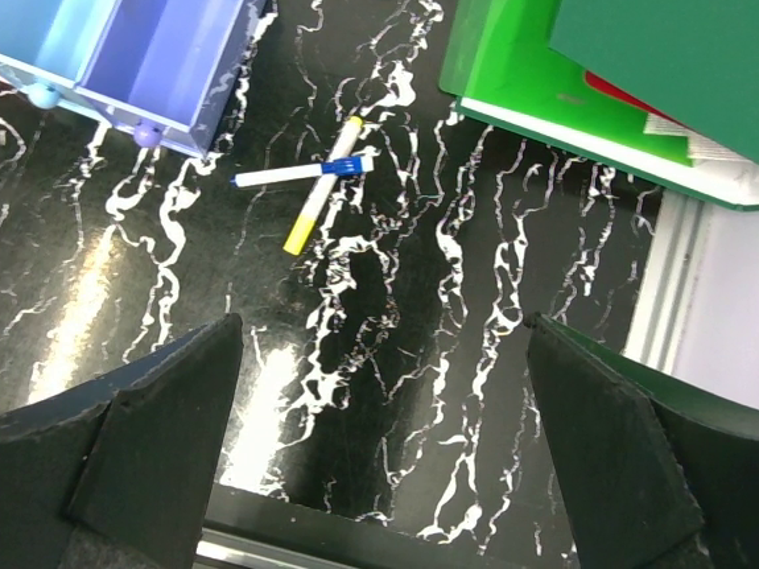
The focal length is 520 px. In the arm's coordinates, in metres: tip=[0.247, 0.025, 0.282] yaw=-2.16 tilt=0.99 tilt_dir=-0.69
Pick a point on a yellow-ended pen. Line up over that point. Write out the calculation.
Yellow-ended pen: at (350, 132)
Spot straight below the gripper: (335, 320)
Gap right in the picture ≈ 0.011 m
Gap up in the picture ≈ 0.152 m
Picture right, in the arm's axes = (cos(yaw), sin(yaw)) = (cos(-2.16), sin(-2.16)) = (-0.556, -0.831)
Picture up, in the arm's axes = (-sin(yaw), cos(yaw)) = (0.831, -0.556)
Move = gap right × picture right + gap up × picture up = 0.011 × (-0.556, -0.831) + 0.152 × (0.831, -0.556) = (0.120, -0.094) m
New position = tip + move = (0.247, 0.025) + (0.120, -0.094) = (0.367, -0.069) m
Length of the move = √(0.120² + (-0.094)²) = 0.152 m
Already lined up (within 0.02 m)? 0.152 ≥ 0.02, so no
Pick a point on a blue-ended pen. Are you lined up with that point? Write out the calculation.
Blue-ended pen: at (357, 165)
Spot straight below the gripper: (335, 320)
Gap right in the picture ≈ 0.015 m
Gap up in the picture ≈ 0.120 m
Picture right, in the arm's axes = (cos(yaw), sin(yaw)) = (cos(-2.16), sin(-2.16)) = (-0.556, -0.831)
Picture up, in the arm's axes = (-sin(yaw), cos(yaw)) = (0.831, -0.556)
Move = gap right × picture right + gap up × picture up = 0.015 × (-0.556, -0.831) + 0.120 × (0.831, -0.556) = (0.091, -0.079) m
New position = tip + move = (0.247, 0.025) + (0.091, -0.079) = (0.338, -0.054) m
Length of the move = √(0.091² + (-0.079)²) = 0.121 m
Lined up (within 0.02 m)? 0.121 ≥ 0.02, so no
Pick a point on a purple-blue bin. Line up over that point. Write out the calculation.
Purple-blue bin: at (163, 70)
Spot straight below the gripper: (335, 320)
Gap right in the picture ≈ -0.138 m
Gap up in the picture ≈ 0.198 m
Picture right, in the arm's axes = (cos(yaw), sin(yaw)) = (cos(-2.16), sin(-2.16)) = (-0.556, -0.831)
Picture up, in the arm's axes = (-sin(yaw), cos(yaw)) = (0.831, -0.556)
Move = gap right × picture right + gap up × picture up = -0.138 × (-0.556, -0.831) + 0.198 × (0.831, -0.556) = (0.241, 0.005) m
New position = tip + move = (0.247, 0.025) + (0.241, 0.005) = (0.488, 0.030) m
Length of the move = √(0.241² + 0.005²) = 0.241 m
Already lined up (within 0.02 m)? 0.241 ≥ 0.02, so no
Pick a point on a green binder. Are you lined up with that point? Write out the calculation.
Green binder: at (691, 21)
Spot straight below the gripper: (335, 320)
Gap right in the picture ≈ 0.240 m
Gap up in the picture ≈ 0.204 m
Picture right, in the arm's axes = (cos(yaw), sin(yaw)) = (cos(-2.16), sin(-2.16)) = (-0.556, -0.831)
Picture up, in the arm's axes = (-sin(yaw), cos(yaw)) = (0.831, -0.556)
Move = gap right × picture right + gap up × picture up = 0.240 × (-0.556, -0.831) + 0.204 × (0.831, -0.556) = (0.036, -0.313) m
New position = tip + move = (0.247, 0.025) + (0.036, -0.313) = (0.283, -0.288) m
Length of the move = √(0.036² + (-0.313)²) = 0.315 m
Lined up (within 0.02 m)? 0.315 ≥ 0.02, so no
